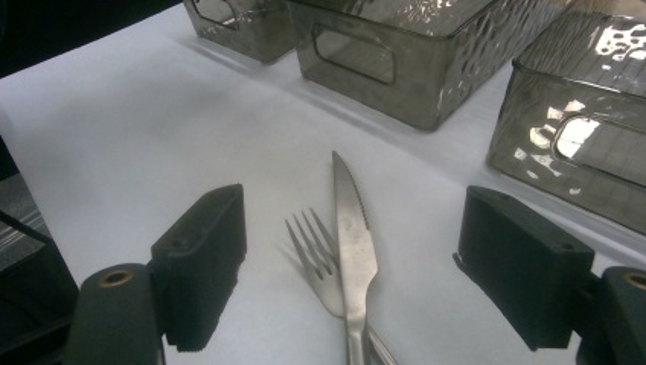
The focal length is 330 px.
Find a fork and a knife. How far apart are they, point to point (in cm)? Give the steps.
Fork: pixel (319, 262), depth ≈ 19.3 cm
Knife: pixel (357, 257), depth ≈ 18.2 cm
Gap across the image ≈ 2.2 cm
Depth gap = 19.3 − 18.2 = 1.1 cm
Distance = √(gap across the image² + depth gap²) = √(2.2² + 1.1²) = 2.5 cm
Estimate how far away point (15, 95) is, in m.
0.384
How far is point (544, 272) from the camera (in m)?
0.067
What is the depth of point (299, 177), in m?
0.244
